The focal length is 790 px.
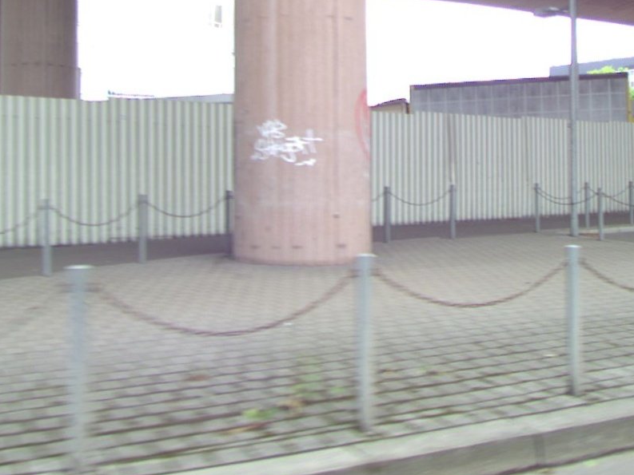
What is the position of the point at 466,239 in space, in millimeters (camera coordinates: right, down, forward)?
(2552, 20, 13553)

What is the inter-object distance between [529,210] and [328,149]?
11136mm

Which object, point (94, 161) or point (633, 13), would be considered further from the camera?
point (633, 13)

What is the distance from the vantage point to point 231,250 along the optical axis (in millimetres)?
11749

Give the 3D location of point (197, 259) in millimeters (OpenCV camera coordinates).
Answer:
(-1641, 273, 10986)

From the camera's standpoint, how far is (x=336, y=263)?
34.5ft

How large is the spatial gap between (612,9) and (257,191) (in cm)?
3299

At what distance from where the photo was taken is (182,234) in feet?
49.9

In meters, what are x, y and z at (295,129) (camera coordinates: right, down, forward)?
(-0.28, -1.39, 10.51)

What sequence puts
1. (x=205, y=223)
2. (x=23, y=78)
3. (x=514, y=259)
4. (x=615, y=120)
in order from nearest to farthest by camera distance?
(x=514, y=259) → (x=205, y=223) → (x=23, y=78) → (x=615, y=120)

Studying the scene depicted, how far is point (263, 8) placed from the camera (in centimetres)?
1055

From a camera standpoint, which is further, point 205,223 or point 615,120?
point 615,120

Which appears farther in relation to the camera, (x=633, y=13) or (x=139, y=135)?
(x=633, y=13)

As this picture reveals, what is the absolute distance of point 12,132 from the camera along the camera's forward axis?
13.4 meters

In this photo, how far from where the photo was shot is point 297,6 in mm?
10398

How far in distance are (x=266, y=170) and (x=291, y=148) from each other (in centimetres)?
45

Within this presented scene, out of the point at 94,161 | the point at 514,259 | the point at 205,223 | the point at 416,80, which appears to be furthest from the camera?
the point at 416,80

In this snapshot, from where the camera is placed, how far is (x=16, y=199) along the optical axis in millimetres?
13550

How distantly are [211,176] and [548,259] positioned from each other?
703 cm

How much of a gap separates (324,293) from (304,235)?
8.26ft

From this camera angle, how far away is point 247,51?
10.8 meters

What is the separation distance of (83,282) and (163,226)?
608 cm

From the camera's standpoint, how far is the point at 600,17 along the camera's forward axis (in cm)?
3973
